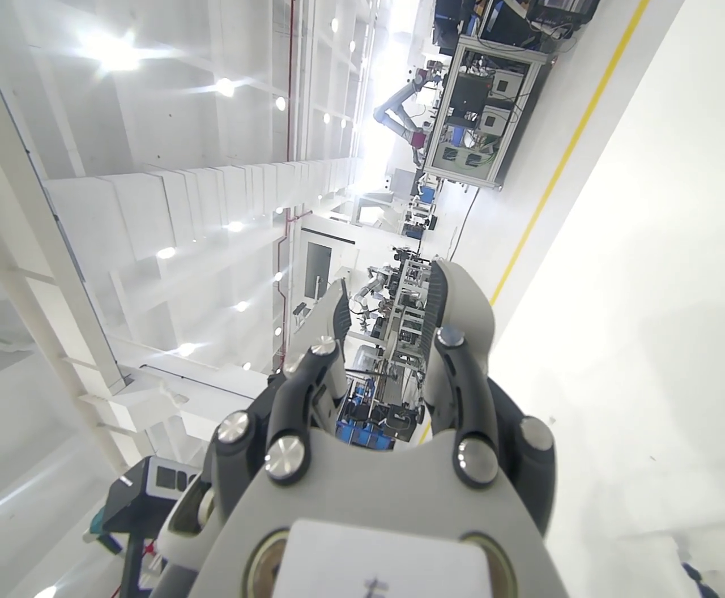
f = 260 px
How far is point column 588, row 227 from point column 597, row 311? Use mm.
112 millimeters
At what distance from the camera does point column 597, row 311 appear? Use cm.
26.3 centimeters
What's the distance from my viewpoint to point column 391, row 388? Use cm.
469.1 centimeters
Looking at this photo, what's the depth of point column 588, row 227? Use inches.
12.2 inches
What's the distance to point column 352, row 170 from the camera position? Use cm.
880.1 centimeters
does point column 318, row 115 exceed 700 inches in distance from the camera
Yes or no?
no
